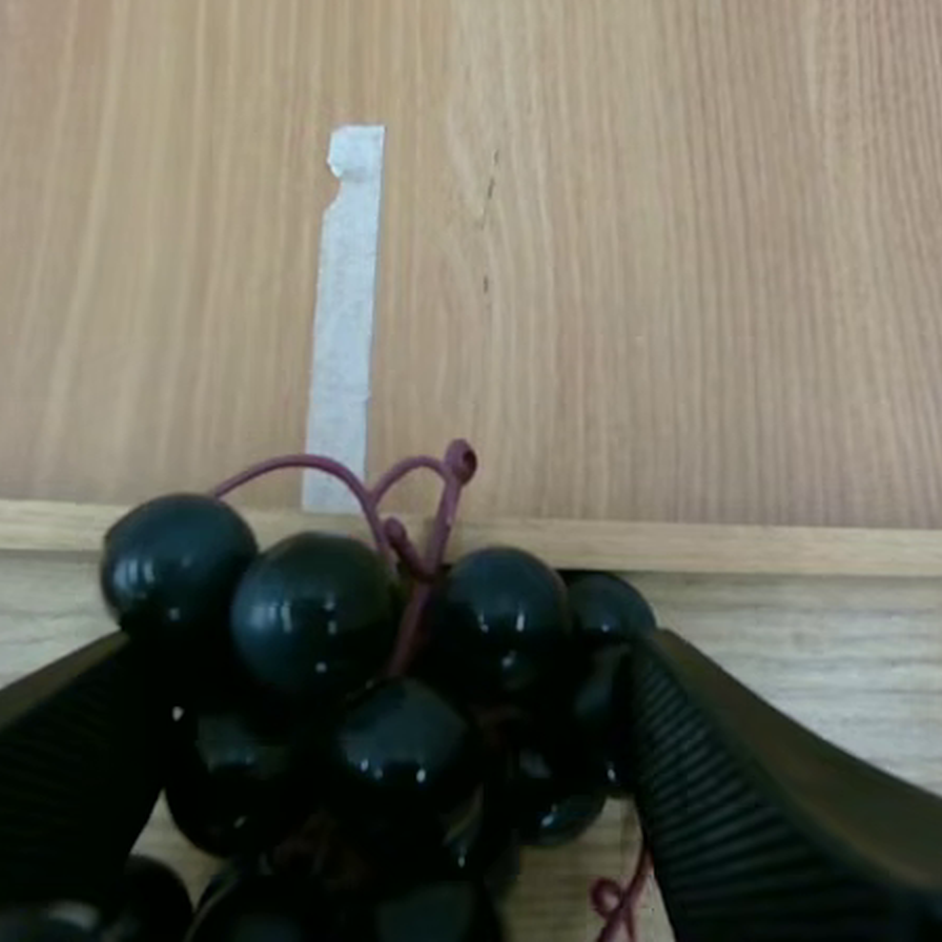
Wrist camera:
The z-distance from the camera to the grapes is 99mm.
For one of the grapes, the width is 21mm.
